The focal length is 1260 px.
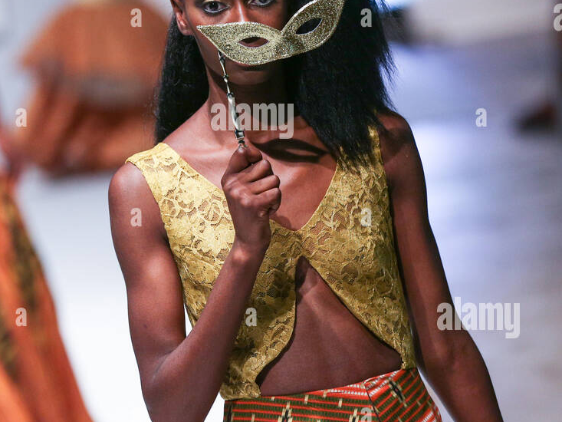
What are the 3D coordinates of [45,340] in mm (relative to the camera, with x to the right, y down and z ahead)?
(-622, 341, 3328)

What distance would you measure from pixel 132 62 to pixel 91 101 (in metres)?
0.39

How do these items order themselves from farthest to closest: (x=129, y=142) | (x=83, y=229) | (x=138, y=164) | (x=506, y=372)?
(x=129, y=142)
(x=83, y=229)
(x=506, y=372)
(x=138, y=164)

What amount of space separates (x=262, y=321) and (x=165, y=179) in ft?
0.74

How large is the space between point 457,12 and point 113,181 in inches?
271

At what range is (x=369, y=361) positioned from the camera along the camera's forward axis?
1.67 m

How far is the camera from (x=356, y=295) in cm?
165

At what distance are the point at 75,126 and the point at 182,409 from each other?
6.24m

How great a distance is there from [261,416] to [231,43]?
50 centimetres

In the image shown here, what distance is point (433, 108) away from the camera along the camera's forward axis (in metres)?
7.11

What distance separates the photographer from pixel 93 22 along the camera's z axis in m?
7.34

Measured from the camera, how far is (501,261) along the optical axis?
5327 mm

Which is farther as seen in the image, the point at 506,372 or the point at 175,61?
the point at 506,372

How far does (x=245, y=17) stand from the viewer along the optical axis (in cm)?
151

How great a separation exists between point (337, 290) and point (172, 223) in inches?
9.3

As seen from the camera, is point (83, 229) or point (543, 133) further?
point (543, 133)

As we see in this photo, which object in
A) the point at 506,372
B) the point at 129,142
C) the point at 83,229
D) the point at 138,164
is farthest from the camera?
the point at 129,142

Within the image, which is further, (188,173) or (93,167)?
(93,167)

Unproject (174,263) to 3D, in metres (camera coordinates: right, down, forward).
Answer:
(-0.14, 0.07, 1.61)

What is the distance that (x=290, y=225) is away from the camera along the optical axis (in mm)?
1624

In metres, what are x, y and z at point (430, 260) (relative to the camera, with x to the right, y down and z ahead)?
(0.20, 0.07, 1.70)

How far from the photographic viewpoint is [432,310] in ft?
5.58

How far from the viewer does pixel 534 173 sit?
23.9 ft
